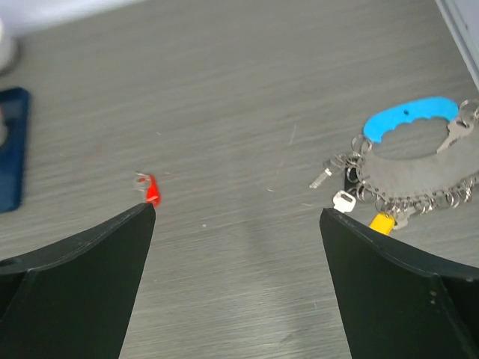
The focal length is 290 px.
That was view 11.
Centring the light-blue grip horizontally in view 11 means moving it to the left.
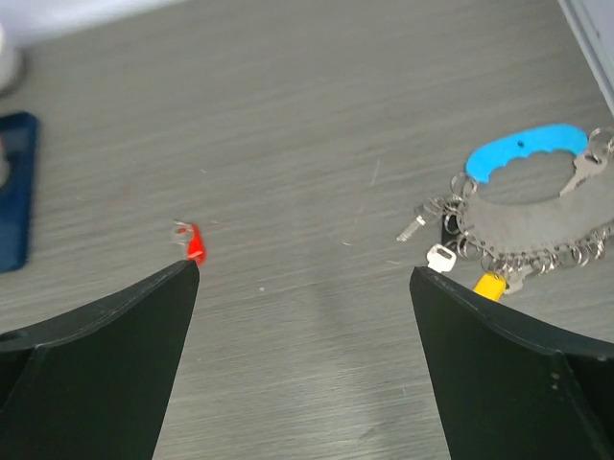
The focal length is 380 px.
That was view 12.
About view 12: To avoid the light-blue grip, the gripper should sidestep left.
